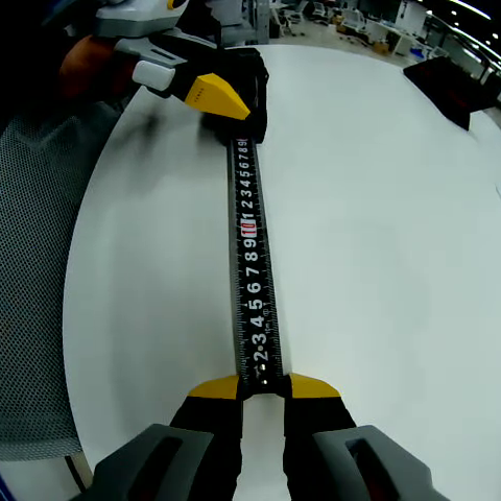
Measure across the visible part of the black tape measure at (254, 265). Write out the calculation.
True size ~ 2.3 cm
Endpoints: (231, 268), (271, 264)
Size in pixels = sqrt((271 - 231)**2 + (268 - 264)**2) = 40 px
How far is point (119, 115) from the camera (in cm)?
23.0
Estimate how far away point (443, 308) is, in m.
0.135
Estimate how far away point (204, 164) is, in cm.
17.5
